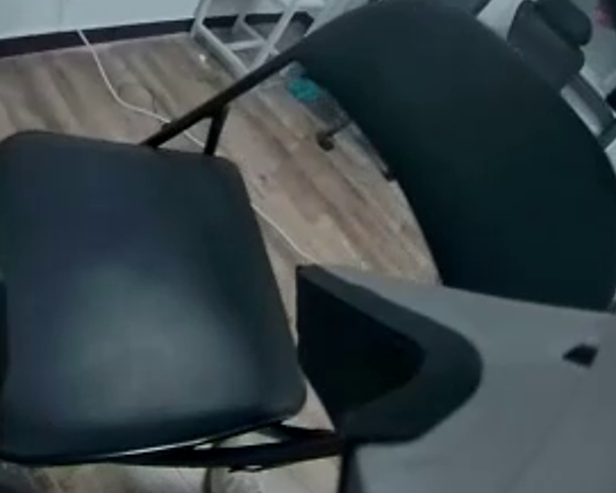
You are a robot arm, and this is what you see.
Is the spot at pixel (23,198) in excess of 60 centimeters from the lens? no
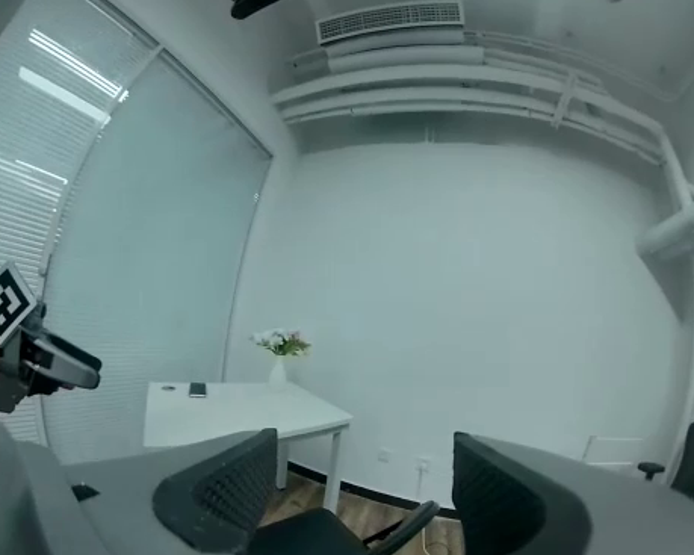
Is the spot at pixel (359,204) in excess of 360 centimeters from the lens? no
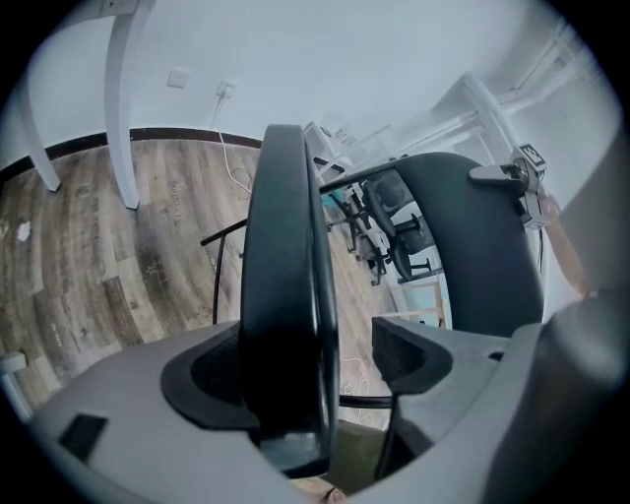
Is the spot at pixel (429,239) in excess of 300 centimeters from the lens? no
